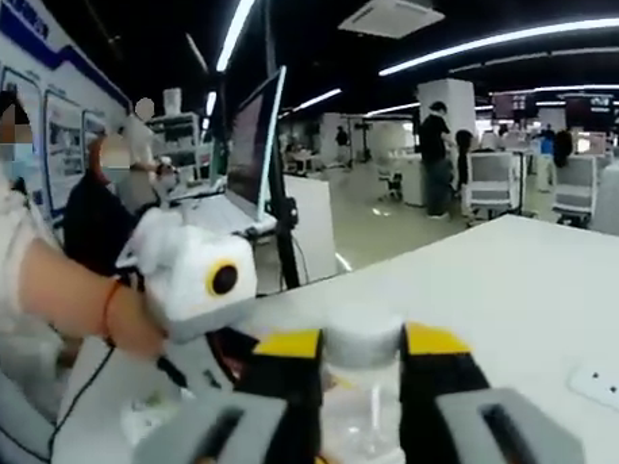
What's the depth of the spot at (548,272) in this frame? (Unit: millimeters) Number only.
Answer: 400
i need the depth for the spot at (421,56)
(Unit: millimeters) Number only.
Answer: 3802
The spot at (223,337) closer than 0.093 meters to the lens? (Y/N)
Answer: N.
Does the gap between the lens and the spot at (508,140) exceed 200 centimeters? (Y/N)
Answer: Y.
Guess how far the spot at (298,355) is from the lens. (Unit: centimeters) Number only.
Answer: 8.9
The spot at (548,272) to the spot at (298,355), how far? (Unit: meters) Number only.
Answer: 0.555
